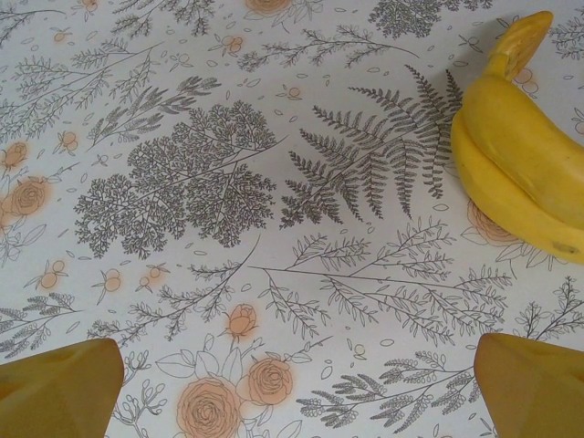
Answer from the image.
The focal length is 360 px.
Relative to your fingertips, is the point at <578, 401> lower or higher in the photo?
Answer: lower
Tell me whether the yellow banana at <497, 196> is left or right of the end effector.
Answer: right
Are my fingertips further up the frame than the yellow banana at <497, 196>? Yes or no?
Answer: no
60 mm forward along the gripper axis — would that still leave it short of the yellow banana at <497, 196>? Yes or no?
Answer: yes
